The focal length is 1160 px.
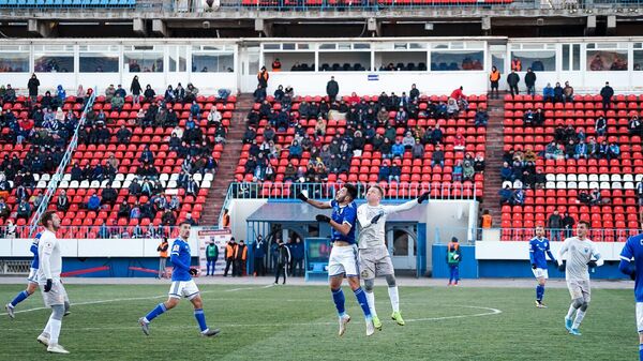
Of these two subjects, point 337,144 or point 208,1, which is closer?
point 337,144

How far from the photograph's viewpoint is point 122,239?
158 ft

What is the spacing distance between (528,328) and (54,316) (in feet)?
29.8

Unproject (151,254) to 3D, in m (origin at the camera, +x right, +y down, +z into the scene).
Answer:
(-7.02, 3.06, 47.84)

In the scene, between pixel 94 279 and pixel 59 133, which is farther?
pixel 59 133

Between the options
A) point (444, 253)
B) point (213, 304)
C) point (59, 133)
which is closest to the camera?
point (213, 304)

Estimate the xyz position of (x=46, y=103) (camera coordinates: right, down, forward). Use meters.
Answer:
(-13.89, -3.90, 58.47)

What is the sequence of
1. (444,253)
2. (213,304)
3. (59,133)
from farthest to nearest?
1. (59,133)
2. (444,253)
3. (213,304)

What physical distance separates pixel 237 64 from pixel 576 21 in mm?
17949

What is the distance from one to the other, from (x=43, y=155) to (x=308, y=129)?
40.7 ft

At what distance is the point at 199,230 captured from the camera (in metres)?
47.1

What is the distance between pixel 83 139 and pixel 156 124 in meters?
3.67

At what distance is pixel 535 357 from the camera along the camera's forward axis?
16.9 meters

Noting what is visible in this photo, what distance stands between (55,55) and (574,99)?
90.5 feet

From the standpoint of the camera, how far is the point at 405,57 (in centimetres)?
6075

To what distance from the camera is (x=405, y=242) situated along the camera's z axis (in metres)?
51.9

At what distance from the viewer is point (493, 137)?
5459 centimetres

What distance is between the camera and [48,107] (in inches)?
2298

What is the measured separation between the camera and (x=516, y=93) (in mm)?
57906

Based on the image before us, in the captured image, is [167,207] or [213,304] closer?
[213,304]

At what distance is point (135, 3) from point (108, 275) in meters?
19.1

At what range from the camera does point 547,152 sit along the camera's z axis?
51.8 meters

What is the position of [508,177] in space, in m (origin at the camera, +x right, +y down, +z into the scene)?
(8.11, -0.14, 50.16)
